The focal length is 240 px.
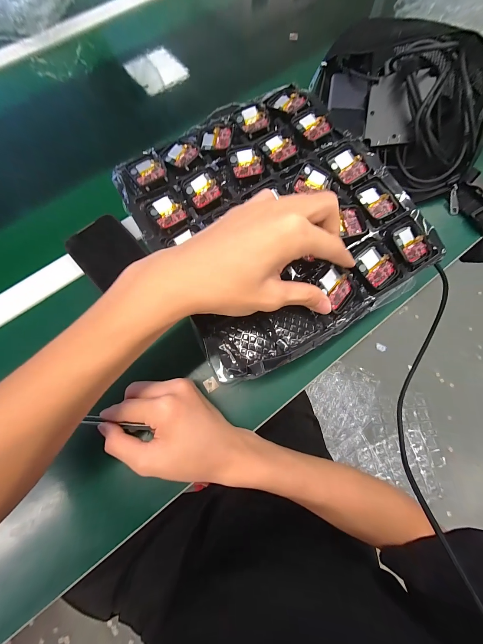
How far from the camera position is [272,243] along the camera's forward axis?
159mm

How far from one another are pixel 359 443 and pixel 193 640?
2.465 feet

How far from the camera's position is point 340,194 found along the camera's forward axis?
0.27 m

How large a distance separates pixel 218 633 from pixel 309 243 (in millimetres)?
539

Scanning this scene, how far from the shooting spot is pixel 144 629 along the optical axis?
34.6 centimetres

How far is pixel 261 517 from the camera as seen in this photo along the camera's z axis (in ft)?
1.42

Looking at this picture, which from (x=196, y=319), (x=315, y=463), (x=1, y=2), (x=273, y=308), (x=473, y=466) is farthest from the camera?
(x=473, y=466)

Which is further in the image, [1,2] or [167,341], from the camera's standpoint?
[1,2]

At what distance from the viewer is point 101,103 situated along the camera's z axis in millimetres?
1575

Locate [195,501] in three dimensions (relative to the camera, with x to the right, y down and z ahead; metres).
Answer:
(-0.082, 0.323, 0.430)

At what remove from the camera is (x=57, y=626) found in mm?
807

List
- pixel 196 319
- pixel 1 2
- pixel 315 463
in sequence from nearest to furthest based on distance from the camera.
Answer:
1. pixel 196 319
2. pixel 315 463
3. pixel 1 2

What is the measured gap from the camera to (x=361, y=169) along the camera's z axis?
0.27m

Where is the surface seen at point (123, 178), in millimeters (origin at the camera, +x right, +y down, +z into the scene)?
(-131, -160, 276)

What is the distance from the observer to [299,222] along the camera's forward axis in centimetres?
16.0

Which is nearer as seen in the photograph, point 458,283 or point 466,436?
point 466,436

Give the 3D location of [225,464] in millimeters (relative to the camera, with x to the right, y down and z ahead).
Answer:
(-16, 135, 227)

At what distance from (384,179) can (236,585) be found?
61.2 centimetres

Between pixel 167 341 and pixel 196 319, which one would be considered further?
pixel 167 341

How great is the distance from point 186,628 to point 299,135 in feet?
2.21

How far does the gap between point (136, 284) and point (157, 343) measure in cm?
16.1

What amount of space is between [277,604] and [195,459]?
14.23 inches

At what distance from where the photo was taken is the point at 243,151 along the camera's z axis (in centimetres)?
27.9
